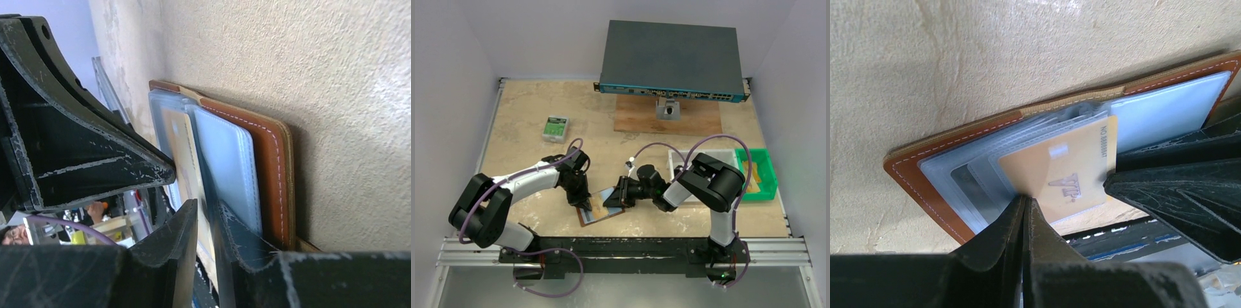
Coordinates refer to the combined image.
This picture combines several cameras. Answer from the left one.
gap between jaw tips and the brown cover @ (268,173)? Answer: I estimate 0.065 metres.
